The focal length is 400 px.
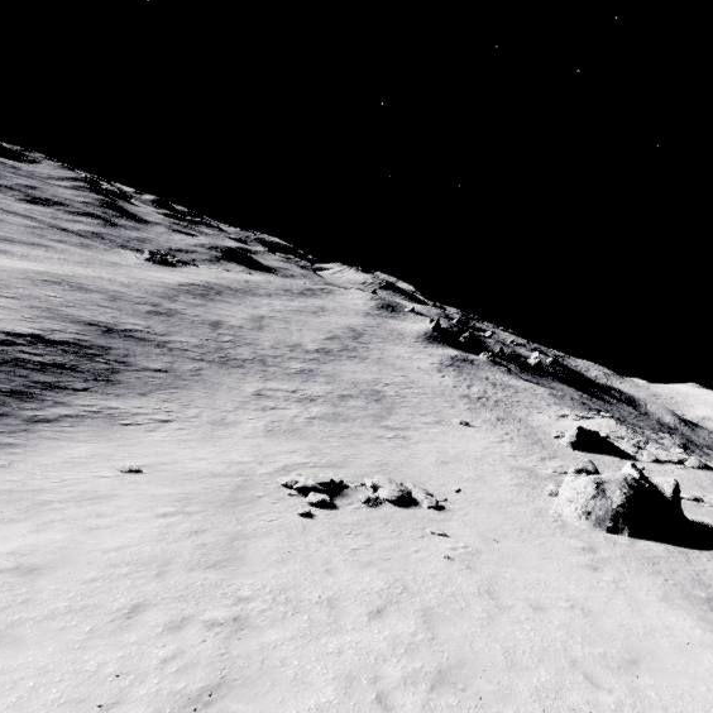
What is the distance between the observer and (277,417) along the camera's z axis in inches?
1199

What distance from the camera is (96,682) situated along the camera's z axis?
6499 millimetres

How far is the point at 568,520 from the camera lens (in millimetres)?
16835

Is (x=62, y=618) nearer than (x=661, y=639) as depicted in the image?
Yes

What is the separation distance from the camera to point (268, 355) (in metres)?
50.3

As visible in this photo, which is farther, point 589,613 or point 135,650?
point 589,613

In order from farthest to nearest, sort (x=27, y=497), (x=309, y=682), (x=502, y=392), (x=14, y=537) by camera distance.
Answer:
(x=502, y=392), (x=27, y=497), (x=14, y=537), (x=309, y=682)

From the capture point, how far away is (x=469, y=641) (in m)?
8.29

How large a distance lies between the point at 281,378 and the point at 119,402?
19017 millimetres

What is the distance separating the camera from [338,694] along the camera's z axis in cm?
662

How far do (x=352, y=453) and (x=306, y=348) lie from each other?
36788mm

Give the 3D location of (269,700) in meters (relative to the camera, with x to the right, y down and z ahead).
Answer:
(-1.40, 5.61, 6.38)

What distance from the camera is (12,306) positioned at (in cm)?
3391

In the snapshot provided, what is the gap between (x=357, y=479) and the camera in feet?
63.1

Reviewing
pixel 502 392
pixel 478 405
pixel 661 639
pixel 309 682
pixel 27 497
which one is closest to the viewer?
pixel 309 682

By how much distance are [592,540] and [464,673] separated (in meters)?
10.3

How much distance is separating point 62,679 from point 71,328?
34854mm

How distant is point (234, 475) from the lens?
1771cm

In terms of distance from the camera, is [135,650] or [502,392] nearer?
[135,650]

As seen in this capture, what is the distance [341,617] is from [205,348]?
130 feet

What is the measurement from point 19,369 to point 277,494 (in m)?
18.9

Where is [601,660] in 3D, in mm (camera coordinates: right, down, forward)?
(5057, 6309, 8095)

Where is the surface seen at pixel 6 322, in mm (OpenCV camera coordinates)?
(-25477, -2326, 29850)
